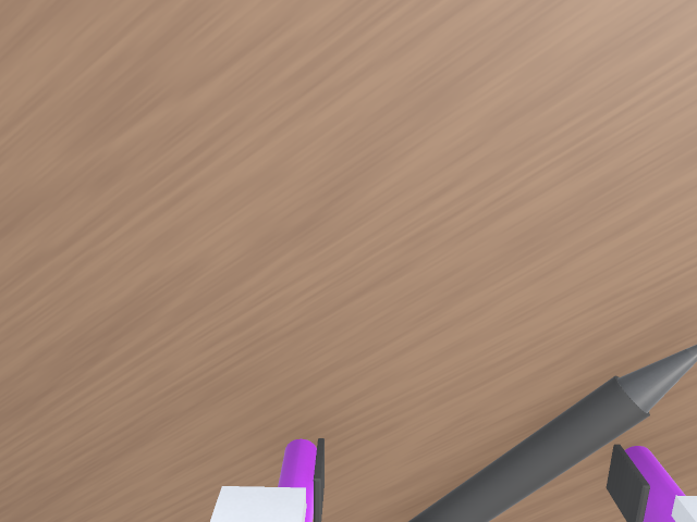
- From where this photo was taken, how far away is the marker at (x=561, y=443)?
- about 5.6 inches
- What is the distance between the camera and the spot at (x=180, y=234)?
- about 5.1 inches
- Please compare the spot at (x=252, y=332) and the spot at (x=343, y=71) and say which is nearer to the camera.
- the spot at (x=343, y=71)
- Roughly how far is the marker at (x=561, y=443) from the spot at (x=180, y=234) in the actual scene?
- about 4.2 inches
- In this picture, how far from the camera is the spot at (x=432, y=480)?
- about 6.5 inches
